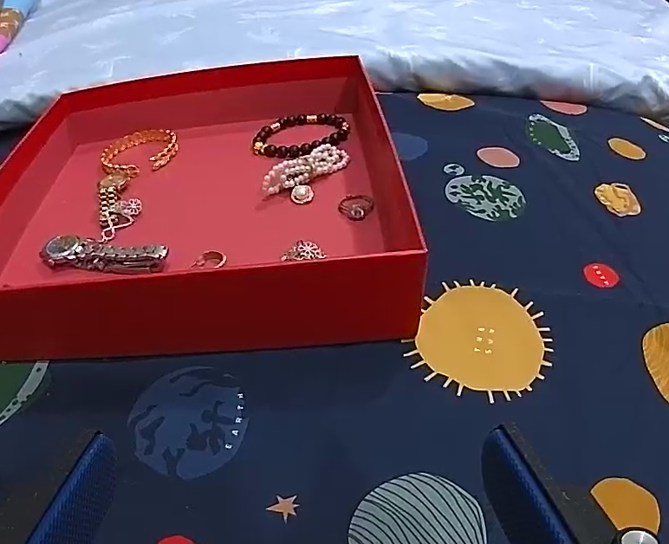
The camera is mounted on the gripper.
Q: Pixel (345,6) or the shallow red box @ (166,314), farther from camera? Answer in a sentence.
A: Between pixel (345,6) and the shallow red box @ (166,314), the more distant from the lens is pixel (345,6).
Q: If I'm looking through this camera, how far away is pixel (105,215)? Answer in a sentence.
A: Relative to the camera, pixel (105,215) sits at a depth of 0.314m.
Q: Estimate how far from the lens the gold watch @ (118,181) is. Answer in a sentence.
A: The gold watch @ (118,181) appears at a camera distance of 0.340m.
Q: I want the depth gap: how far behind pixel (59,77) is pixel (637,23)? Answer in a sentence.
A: From the camera, pixel (637,23) is more distant than pixel (59,77) by 0.149m.
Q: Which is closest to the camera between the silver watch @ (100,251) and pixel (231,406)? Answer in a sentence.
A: Looking at the silver watch @ (100,251) and pixel (231,406), the camera sits closer to pixel (231,406).
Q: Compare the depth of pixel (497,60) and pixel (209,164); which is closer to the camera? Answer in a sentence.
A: In this photo, of pixel (497,60) and pixel (209,164), the one closer to the camera is pixel (209,164).
